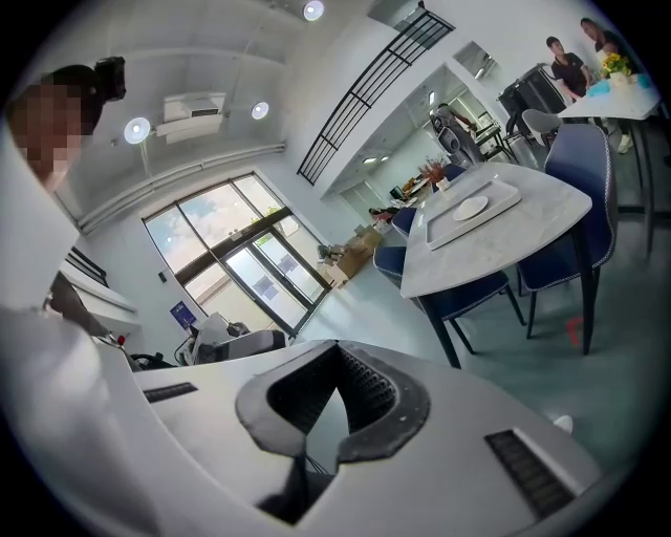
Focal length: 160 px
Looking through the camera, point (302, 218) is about 4.76 m away.
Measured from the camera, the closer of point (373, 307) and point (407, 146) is point (373, 307).
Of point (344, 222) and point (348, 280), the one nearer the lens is point (348, 280).
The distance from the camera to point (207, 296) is 2.76 m.
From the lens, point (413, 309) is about 1.62 m away.
